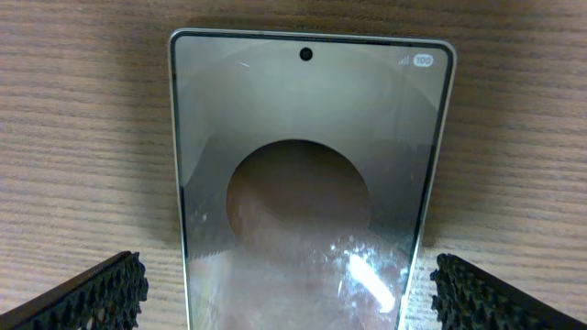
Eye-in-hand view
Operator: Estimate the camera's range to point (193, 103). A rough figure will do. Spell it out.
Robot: nine centimetres
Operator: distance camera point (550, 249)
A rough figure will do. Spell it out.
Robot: ten centimetres
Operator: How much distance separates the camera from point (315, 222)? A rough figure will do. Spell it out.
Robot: ten centimetres
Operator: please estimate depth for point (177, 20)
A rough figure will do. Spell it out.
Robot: nine centimetres
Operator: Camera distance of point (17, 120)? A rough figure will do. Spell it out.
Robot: ten centimetres
